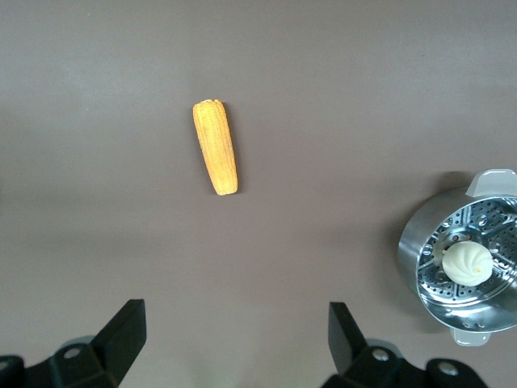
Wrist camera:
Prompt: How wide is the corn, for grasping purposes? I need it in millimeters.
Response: Maybe 48 millimeters.

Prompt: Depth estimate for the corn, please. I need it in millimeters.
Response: It's 485 millimeters away.

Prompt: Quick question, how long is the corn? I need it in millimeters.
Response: 151 millimeters.

